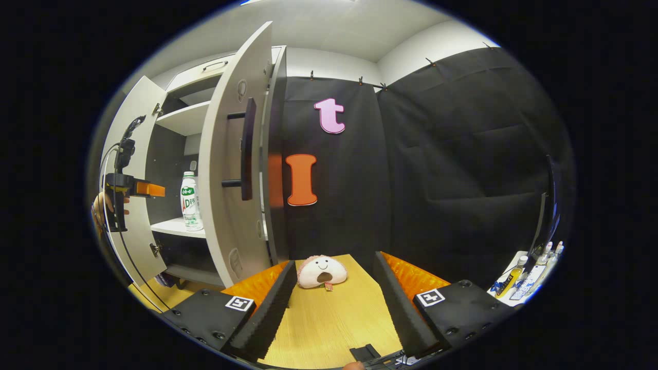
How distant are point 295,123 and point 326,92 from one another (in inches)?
14.29

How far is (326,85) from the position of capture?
0.925 metres

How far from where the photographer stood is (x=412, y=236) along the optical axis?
81.8 centimetres

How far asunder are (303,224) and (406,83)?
1.236 m

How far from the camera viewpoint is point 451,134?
1.985 ft

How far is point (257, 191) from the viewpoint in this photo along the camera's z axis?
13.88 inches

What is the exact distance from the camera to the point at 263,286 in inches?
3.53

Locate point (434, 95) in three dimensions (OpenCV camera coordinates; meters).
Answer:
(0.595, -0.602, 0.635)

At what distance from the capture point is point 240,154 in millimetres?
227

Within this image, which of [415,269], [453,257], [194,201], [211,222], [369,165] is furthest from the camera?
[369,165]

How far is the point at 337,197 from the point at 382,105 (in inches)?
32.61

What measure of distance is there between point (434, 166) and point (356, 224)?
0.575m

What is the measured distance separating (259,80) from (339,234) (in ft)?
2.891

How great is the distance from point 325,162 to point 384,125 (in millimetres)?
541

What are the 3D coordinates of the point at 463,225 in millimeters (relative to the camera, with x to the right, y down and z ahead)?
(618, 194, 548)

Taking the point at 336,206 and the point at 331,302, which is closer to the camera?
the point at 331,302

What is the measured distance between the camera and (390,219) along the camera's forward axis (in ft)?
3.188

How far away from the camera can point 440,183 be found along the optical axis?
0.687 m

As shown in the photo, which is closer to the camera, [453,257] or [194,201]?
[194,201]

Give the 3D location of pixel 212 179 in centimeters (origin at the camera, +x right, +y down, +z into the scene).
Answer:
(-12.1, -1.1, 13.6)

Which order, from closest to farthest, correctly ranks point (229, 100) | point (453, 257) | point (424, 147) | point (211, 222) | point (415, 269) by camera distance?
point (415, 269)
point (211, 222)
point (229, 100)
point (453, 257)
point (424, 147)

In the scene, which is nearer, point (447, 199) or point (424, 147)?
point (447, 199)

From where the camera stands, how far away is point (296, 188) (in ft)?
2.736
